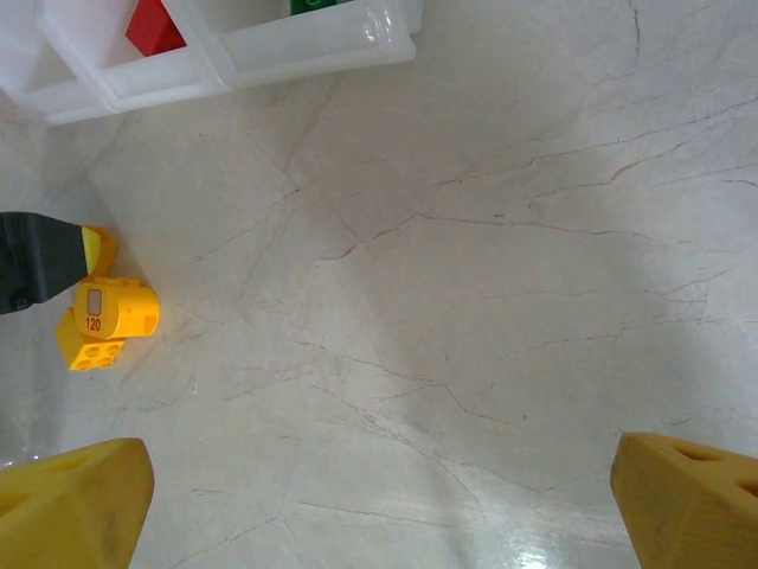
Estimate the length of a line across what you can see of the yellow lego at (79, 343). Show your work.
True span ≈ 5.0 cm
Edges: (55, 330), (112, 363)
Span in pixels = √((112 − 55)² + (363 − 330)²) = 66 px
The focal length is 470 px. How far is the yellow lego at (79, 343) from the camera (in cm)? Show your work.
Distance from the camera = focal length × true span / span in pixels = 470 × 5.0 / 66 = 35.6 cm
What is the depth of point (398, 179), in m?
0.244
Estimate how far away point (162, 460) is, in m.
0.345
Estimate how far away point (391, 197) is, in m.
0.246
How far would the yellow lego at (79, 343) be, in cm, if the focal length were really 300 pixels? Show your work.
Distance from the camera = focal length × true span / span in pixels = 300 × 5.0 / 66 = 22.7 cm
